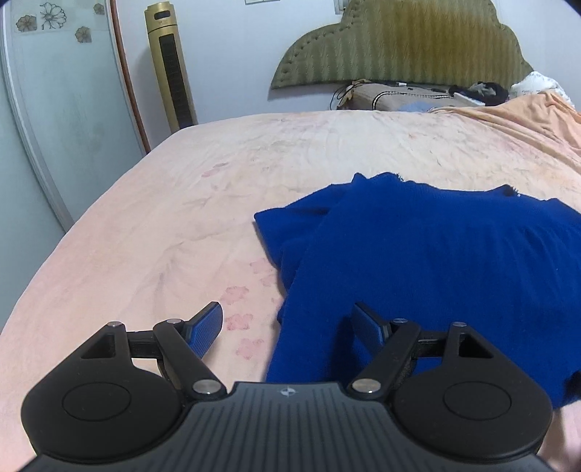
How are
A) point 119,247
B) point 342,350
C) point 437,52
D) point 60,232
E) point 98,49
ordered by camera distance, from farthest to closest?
1. point 437,52
2. point 98,49
3. point 60,232
4. point 119,247
5. point 342,350

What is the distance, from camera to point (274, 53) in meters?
1.107

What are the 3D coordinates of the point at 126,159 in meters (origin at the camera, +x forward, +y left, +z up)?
(1.094, 0.802, 0.412)

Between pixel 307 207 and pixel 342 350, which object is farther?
pixel 307 207

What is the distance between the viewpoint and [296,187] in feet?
1.104

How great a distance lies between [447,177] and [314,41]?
1.162 m

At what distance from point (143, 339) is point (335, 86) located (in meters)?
1.472

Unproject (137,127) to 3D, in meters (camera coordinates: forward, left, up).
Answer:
(1.190, 0.831, 0.630)

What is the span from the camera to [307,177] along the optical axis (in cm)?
35.2

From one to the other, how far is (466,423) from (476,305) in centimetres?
16.3

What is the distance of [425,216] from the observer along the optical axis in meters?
0.246

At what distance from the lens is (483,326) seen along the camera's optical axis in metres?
0.155

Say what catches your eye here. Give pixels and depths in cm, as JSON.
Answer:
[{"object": "gold tower fan", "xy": [170, 65], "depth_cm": 87.3}, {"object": "green headboard", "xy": [399, 43], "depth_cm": 106.7}, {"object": "blue sweater", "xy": [429, 261], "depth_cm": 20.1}, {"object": "pink bedsheet", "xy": [145, 236], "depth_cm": 28.8}]

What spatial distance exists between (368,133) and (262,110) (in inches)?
39.49

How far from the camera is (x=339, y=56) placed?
1116 mm

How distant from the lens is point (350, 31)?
1.029 metres

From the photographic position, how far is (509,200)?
0.869ft

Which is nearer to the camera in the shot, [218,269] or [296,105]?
[218,269]
